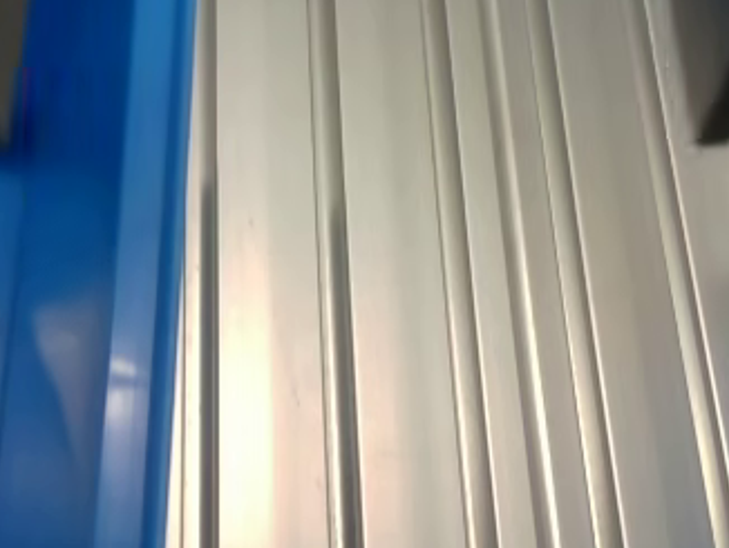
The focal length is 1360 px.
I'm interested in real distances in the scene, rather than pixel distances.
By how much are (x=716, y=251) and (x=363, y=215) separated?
129 mm

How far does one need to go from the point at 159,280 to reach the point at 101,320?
14mm

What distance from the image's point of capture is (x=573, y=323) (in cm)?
42.5

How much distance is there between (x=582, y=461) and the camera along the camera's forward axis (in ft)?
1.34

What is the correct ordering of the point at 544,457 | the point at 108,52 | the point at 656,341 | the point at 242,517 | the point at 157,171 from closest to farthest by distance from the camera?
the point at 157,171 < the point at 108,52 < the point at 242,517 < the point at 544,457 < the point at 656,341

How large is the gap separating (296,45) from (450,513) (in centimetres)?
14.8

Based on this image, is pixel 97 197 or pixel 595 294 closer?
pixel 97 197

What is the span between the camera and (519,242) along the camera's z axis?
428 mm

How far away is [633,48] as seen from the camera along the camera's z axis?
1.572ft

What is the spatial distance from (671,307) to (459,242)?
76 millimetres

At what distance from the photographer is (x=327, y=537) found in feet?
1.20

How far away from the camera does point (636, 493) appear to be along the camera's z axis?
41.2 centimetres

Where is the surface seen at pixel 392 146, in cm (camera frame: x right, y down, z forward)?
(0.9, -3.9, 42.1)

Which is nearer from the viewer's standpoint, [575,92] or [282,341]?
[282,341]

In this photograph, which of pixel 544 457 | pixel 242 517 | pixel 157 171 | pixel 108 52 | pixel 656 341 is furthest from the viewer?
pixel 656 341

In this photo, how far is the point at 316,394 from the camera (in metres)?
0.38

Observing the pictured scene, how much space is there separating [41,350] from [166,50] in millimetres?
79

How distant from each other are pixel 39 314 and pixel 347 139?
0.14 m

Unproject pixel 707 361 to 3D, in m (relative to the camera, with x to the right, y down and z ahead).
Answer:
(0.108, 0.027, 0.441)

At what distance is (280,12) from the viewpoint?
1.384 feet

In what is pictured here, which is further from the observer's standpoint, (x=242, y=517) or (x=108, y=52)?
(x=242, y=517)

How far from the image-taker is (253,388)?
14.65 inches

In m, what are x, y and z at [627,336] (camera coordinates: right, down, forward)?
(0.082, 0.019, 0.432)
